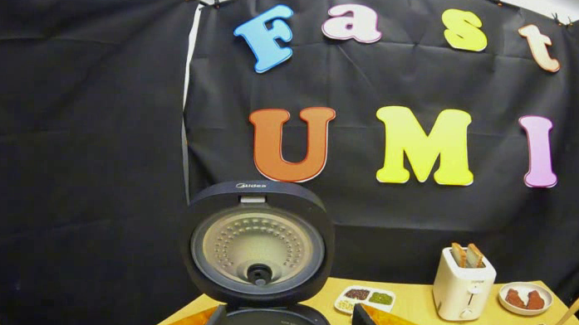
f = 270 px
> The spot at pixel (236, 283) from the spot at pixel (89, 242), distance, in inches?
27.6 inches.
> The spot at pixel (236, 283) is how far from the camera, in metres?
0.386 metres.
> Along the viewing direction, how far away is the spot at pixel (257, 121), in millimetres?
965 millimetres.
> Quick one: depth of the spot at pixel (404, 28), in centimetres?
82.7 centimetres.
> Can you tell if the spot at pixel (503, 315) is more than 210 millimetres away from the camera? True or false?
True.
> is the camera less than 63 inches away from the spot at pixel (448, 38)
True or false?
True.
